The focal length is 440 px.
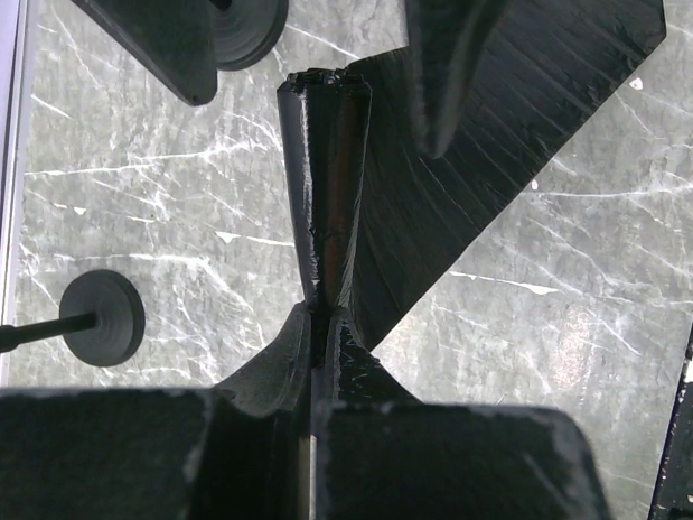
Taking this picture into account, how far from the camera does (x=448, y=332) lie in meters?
0.394

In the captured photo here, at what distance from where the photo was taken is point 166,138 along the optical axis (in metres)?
0.468

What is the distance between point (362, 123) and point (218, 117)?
380 mm

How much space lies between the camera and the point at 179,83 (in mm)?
136

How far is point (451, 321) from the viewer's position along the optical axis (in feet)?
1.287

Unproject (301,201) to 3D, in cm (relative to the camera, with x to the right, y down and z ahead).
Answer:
(-1.2, -1.6, 11.9)

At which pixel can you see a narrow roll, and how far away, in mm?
(324,217), 120 mm

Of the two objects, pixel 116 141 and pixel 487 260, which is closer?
pixel 487 260

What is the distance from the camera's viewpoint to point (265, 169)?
43.7 centimetres

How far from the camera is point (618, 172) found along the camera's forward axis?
1.153ft

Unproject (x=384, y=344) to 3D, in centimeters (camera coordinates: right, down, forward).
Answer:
(3.6, 7.9, 41.0)

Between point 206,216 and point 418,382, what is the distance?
0.270 metres

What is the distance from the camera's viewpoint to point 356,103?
0.358ft

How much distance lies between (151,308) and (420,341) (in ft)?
0.969

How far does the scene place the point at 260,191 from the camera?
440mm

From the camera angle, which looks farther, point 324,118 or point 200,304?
point 200,304

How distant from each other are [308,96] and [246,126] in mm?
360

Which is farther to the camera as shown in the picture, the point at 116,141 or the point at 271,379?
the point at 116,141
